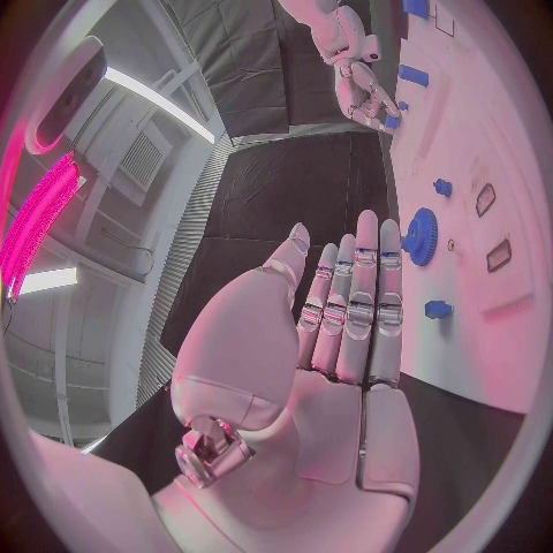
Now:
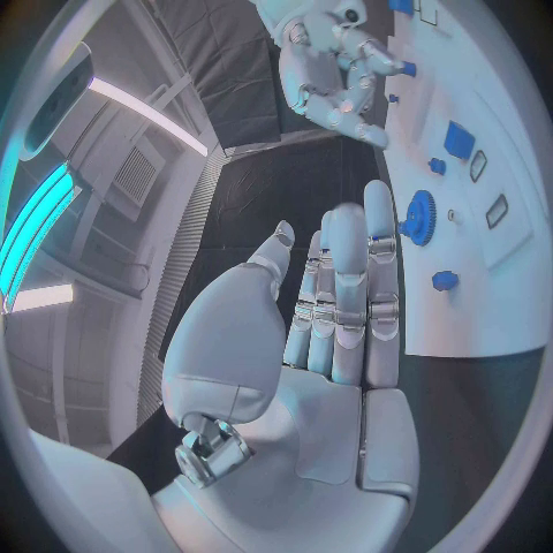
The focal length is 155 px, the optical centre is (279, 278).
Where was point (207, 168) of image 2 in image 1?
[214, 156]
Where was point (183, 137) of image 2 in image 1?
[191, 124]
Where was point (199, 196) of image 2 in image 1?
[205, 183]
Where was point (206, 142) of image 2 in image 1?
[213, 129]
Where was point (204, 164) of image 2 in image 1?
[211, 151]
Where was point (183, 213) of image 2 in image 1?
[189, 200]
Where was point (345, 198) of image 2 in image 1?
[351, 198]
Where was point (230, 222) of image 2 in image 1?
[235, 213]
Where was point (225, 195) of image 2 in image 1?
[230, 184]
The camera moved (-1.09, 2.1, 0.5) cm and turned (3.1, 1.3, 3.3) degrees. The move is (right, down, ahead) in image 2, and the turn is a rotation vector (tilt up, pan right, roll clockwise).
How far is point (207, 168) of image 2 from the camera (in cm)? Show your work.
In image 1: (214, 156)
Lens distortion: too large to triangulate
Depth ≈ 151.2 cm
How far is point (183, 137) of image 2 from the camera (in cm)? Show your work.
In image 1: (191, 124)
Lens distortion: too large to triangulate
Depth ≈ 122.3 cm
